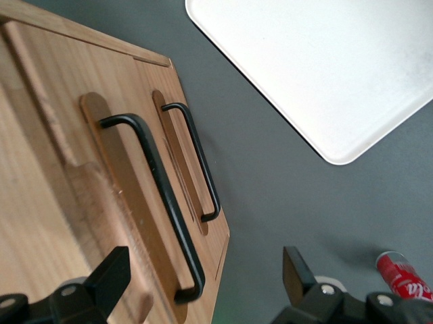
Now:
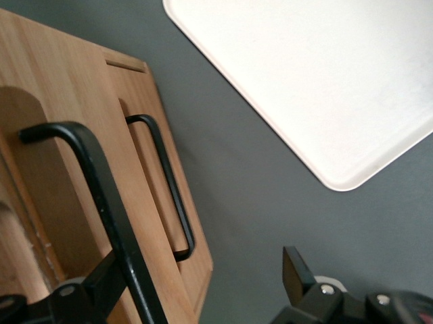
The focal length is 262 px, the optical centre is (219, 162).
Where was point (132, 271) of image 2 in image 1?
moved
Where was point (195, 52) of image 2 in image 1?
[213, 49]
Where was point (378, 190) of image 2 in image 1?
[370, 163]
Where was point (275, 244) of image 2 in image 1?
[283, 213]
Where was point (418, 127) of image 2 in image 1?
[403, 109]
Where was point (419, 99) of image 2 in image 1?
[404, 85]
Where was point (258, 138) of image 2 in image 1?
[267, 121]
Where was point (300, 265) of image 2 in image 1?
on the gripper
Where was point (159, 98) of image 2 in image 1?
[182, 89]
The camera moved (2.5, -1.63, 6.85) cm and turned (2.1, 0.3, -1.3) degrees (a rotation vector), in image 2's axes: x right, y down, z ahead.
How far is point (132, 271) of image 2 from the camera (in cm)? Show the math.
Match in image 1: it moved, so can't triangulate
Depth ≈ 12.8 cm
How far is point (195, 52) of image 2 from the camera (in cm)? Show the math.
Match in image 1: (213, 49)
Lens distortion: small
Corrected for the turn = (213, 49) rotated by (-2.1, -0.3, 1.3) degrees = (214, 60)
Shift in x = 214 - 195 = 19 px
Pixels from centre = 214 - 219 = -5 px
Depth = (focal length · move right - pixels from centre · move ahead) / shift = (262 · 2.5 - (-5) · 6.85) / 19 = (655 - (-34.25)) / 19 = 689.25 / 19 = 36.3 cm
